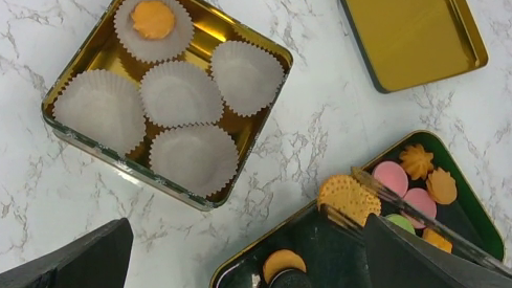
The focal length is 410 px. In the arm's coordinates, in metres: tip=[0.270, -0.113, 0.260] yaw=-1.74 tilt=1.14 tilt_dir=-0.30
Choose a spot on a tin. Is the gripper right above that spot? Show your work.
Tin: pixel (209, 25)
Where the gripper would land: (177, 258)
Gap right in the image ≈ 0.019 m
Gap up in the image ≈ 0.224 m
Image right, in the arm's axes = (cos(yaw), sin(yaw)) = (cos(-1.74), sin(-1.74)) = (-0.168, -0.986)
Image up, in the arm's axes = (-sin(yaw), cos(yaw)) = (0.986, -0.168)
Move = gap right × image right + gap up × image up = 0.019 × (-0.168, -0.986) + 0.224 × (0.986, -0.168) = (0.218, -0.056) m
New position = tip + move = (0.270, -0.113) + (0.218, -0.056) = (0.488, -0.169) m
Length of the move = √(0.218² + (-0.056)²) = 0.225 m
Lined up (within 0.02 m)? 0.225 ≥ 0.02, so no
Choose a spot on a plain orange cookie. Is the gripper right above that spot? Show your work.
Plain orange cookie: pixel (152, 18)
Where the gripper would land: (177, 258)
Gap right in the image ≈ -0.036 m
Gap up in the image ≈ 0.221 m
Image right, in the arm's axes = (cos(yaw), sin(yaw)) = (cos(-1.74), sin(-1.74)) = (-0.168, -0.986)
Image up, in the arm's axes = (-sin(yaw), cos(yaw)) = (0.986, -0.168)
Move = gap right × image right + gap up × image up = -0.036 × (-0.168, -0.986) + 0.221 × (0.986, -0.168) = (0.224, -0.002) m
New position = tip + move = (0.270, -0.113) + (0.224, -0.002) = (0.494, -0.115) m
Length of the move = √(0.224² + (-0.002)²) = 0.224 m
Lined up (within 0.02 m)? 0.224 ≥ 0.02, so no
